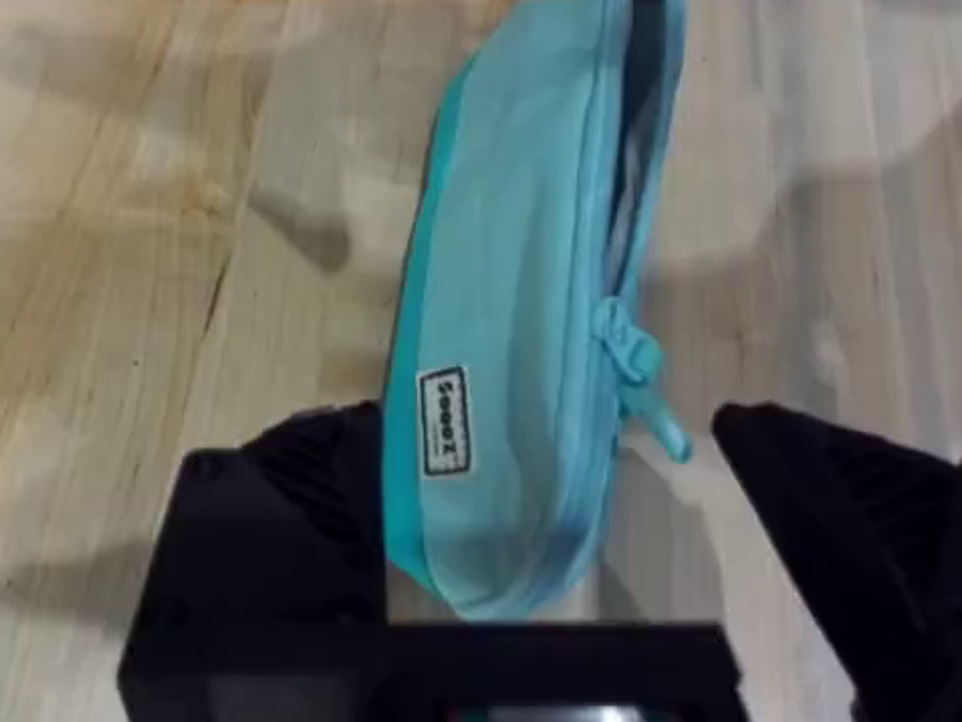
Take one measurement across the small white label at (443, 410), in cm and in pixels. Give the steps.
True size ~ 3.2 cm
Opposite edges: (441, 370), (447, 475)
Apparent size = sqrt((447 - 441)**2 + (475 - 370)**2) = 105 px
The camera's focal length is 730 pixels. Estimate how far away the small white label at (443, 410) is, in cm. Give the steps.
Depth = focal length * true size / apparent size = 730 * 3.2 / 105 = 22.2 cm
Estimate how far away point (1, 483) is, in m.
0.249
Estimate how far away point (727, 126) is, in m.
0.339
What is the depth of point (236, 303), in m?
0.281
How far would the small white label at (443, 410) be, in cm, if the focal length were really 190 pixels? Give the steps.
Depth = focal length * true size / apparent size = 190 * 3.2 / 105 = 5.8 cm
